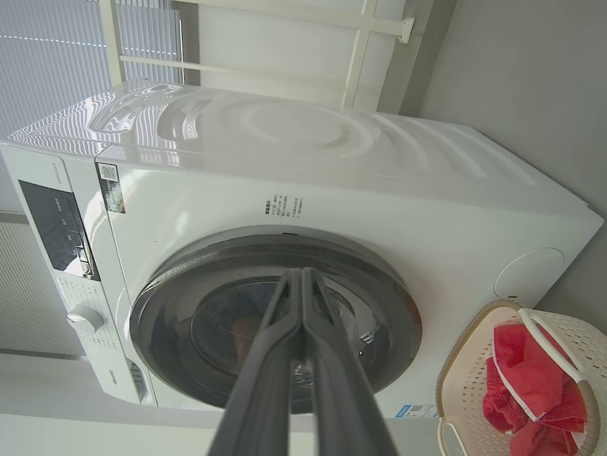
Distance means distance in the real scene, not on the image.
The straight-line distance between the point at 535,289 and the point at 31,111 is 177.0 cm.
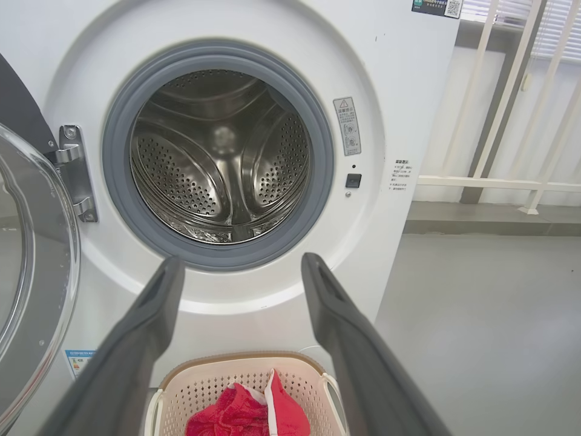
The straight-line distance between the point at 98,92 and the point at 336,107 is 32.5 cm.
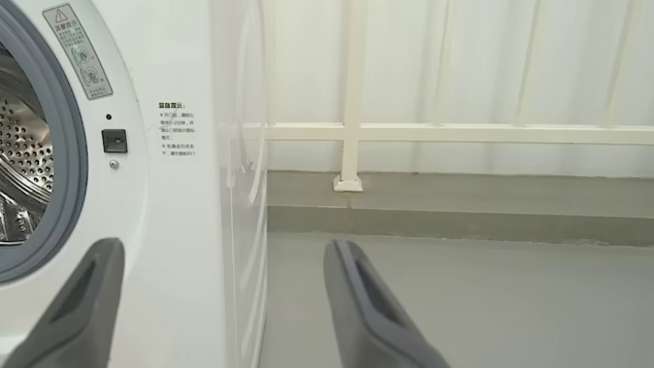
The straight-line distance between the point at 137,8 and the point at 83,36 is 6.2 cm.
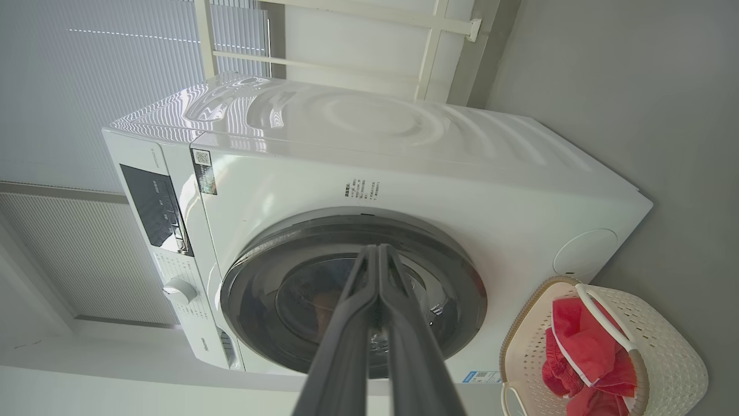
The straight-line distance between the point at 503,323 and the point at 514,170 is 32.8 cm.
